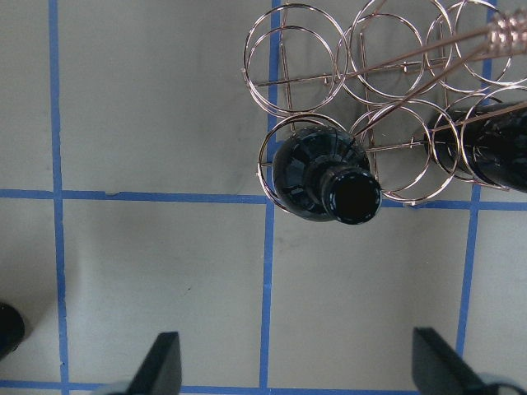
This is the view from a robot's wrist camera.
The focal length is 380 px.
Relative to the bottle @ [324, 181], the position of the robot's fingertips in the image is lower.
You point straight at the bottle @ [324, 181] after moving 20 mm right and 63 mm up.
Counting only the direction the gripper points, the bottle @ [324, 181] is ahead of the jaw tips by 51 mm.
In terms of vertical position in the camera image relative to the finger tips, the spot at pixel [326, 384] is further down.
